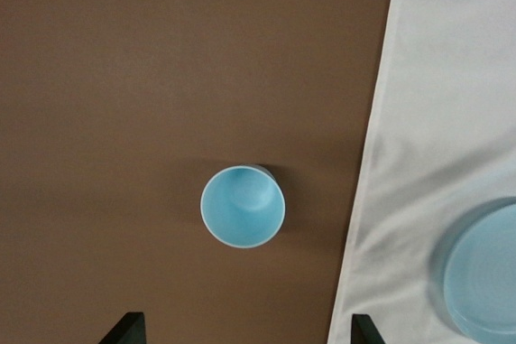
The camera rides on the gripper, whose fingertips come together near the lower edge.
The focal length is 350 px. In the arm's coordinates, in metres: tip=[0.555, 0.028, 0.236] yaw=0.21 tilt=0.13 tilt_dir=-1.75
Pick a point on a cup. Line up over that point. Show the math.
Cup: pixel (242, 198)
Spot straight below the gripper: (269, 220)
Offset right in the image ~ -0.032 m
Offset up in the image ~ 0.017 m
Image right, in the arm's axes = (cos(yaw), sin(yaw)) = (cos(0.21), sin(0.21)) = (0.978, 0.208)
Image up, in the arm's axes = (-sin(yaw), cos(yaw)) = (-0.208, 0.978)
Move = offset right * image right + offset up * image up = -0.032 * (0.978, 0.208) + 0.017 * (-0.208, 0.978) = (-0.035, 0.010) m
Goal = tip + move = (0.555, 0.028) + (-0.035, 0.010) = (0.520, 0.038) m
Length of the move = sqrt((-0.035)**2 + 0.010**2) = 0.036 m
Lined up before the move (within 0.02 m)? 0.036 >= 0.02, so no
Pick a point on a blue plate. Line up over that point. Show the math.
Blue plate: pixel (500, 265)
Spot straight below the gripper: (269, 220)
Offset right in the image ~ 0.264 m
Offset up in the image ~ -0.066 m
Image right, in the arm's axes = (cos(yaw), sin(yaw)) = (cos(0.21), sin(0.21)) = (0.978, 0.208)
Image up, in the arm's axes = (-sin(yaw), cos(yaw)) = (-0.208, 0.978)
Move = offset right * image right + offset up * image up = 0.264 * (0.978, 0.208) + (-0.066) * (-0.208, 0.978) = (0.272, -0.010) m
Goal = tip + move = (0.555, 0.028) + (0.272, -0.010) = (0.827, 0.018) m
Length of the move = sqrt(0.272**2 + (-0.010)**2) = 0.272 m
Lined up before the move (within 0.02 m)? 0.272 >= 0.02, so no
